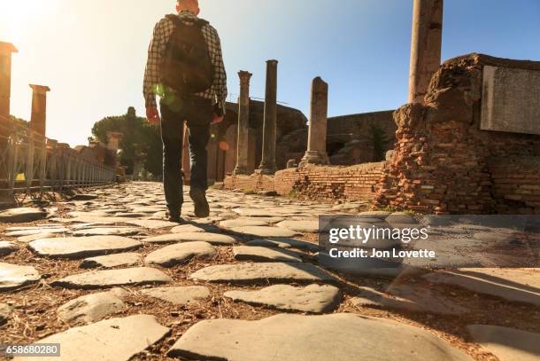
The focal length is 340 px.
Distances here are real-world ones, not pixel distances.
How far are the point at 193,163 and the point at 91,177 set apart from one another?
32.0ft

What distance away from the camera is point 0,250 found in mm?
1965

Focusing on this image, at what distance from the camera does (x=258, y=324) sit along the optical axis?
1.14 meters

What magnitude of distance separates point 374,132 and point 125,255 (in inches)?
820

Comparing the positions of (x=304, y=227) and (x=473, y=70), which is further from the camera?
(x=473, y=70)

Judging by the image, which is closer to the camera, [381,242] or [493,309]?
[493,309]

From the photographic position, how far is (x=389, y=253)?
2329 millimetres

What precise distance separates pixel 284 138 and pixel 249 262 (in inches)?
928

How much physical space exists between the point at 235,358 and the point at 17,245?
1.97 metres

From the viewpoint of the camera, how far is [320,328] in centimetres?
109

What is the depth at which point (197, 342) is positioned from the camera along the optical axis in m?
1.01

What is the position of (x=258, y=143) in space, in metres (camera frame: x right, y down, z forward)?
(-0.97, -3.00, 27.57)

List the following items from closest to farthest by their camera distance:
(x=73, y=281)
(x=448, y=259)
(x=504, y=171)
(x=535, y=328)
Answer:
(x=535, y=328) → (x=73, y=281) → (x=448, y=259) → (x=504, y=171)

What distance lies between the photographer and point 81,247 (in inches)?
82.4

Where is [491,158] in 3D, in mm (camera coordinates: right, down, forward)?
(3102, -309, 4778)

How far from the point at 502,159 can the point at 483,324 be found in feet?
14.1

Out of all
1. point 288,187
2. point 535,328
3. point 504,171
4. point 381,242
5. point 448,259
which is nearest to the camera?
point 535,328

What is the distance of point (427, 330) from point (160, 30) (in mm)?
2997

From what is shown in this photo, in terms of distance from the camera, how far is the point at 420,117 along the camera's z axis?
4.89 metres

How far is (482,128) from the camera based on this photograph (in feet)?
15.5

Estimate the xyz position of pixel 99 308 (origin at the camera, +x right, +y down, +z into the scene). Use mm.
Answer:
(-617, 462, 1236)

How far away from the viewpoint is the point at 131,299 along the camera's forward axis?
4.42ft

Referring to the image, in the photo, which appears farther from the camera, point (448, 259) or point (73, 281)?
point (448, 259)
